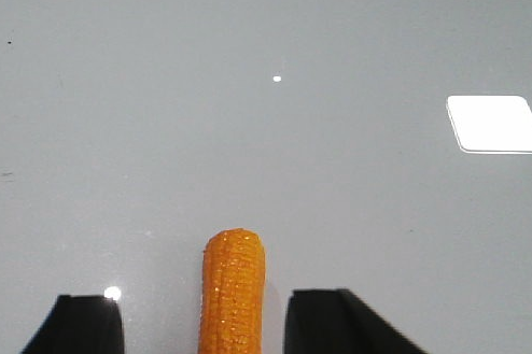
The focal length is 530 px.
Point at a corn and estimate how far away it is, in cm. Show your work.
Position in the image: (229, 353)
Endpoints: (200, 331), (260, 334)
Size in the image = √((260 − 200)² + (334 − 331)²) = 60 px
Real size ≈ 3.8 cm
Distance = focal length × real size ÷ size in the image = 530 × 3.8 ÷ 60 = 33.6 cm
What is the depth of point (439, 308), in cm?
37.4
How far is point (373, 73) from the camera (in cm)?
55.5
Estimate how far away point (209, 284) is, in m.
0.353
